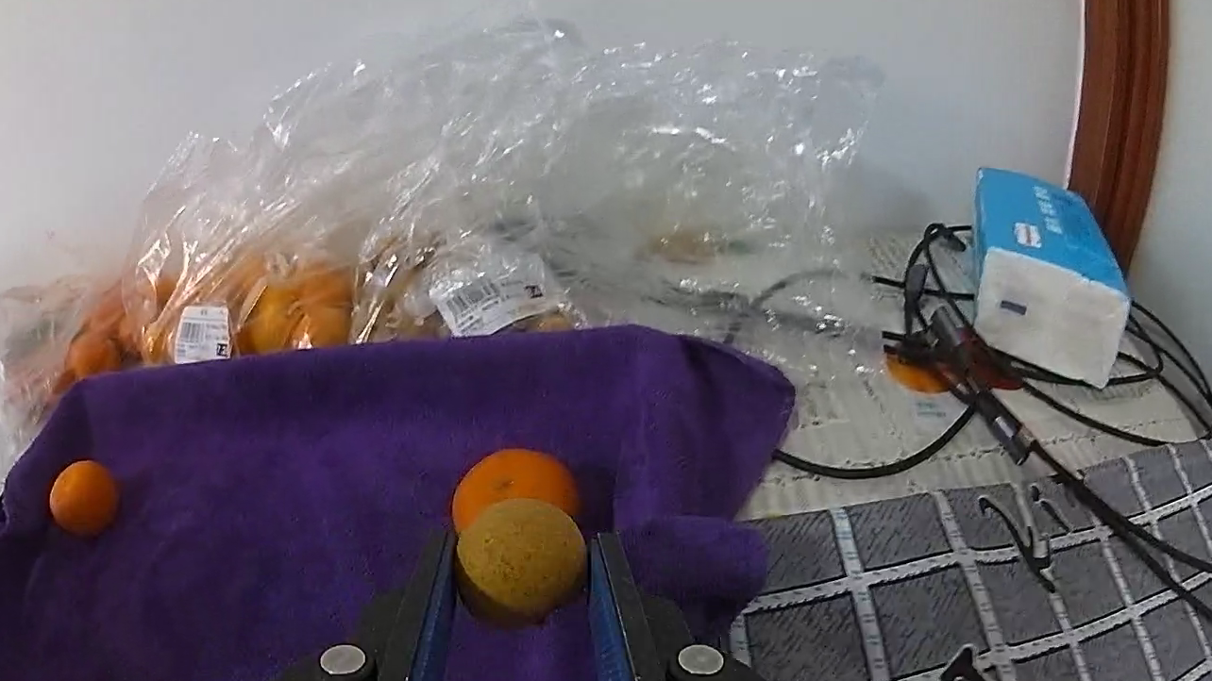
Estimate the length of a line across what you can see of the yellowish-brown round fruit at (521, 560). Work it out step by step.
Actual span ≈ 2.6 cm
Edge pixels: (521, 499), (521, 626)
Span in the image = 626 − 499 = 127 px
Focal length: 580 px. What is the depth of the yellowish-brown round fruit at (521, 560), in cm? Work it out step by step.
Depth = focal length × actual span ÷ span in the image = 580 × 2.6 ÷ 127 = 11.9 cm
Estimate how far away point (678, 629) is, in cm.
8.7
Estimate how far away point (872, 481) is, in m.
0.188
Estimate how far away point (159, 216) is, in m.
0.311
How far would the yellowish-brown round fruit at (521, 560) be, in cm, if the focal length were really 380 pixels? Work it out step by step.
Depth = focal length × actual span ÷ span in the image = 380 × 2.6 ÷ 127 = 7.8 cm
